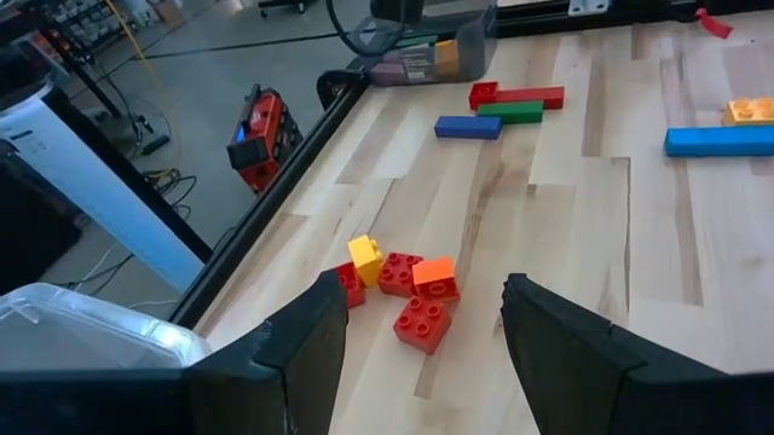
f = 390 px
Query: To end up at the blue bar @ (468, 127), does the long red block @ (423, 322) have to move farther from the camera or closer to it?
Result: Farther.
Query: To place the blue bar @ (468, 127) at the long red block @ (423, 322), would a person move it down or up in the picture?
Result: Down.
Query: Quick check: is the long red block @ (423, 322) less than 0.06 metres wide? Yes or no?
Result: Yes.
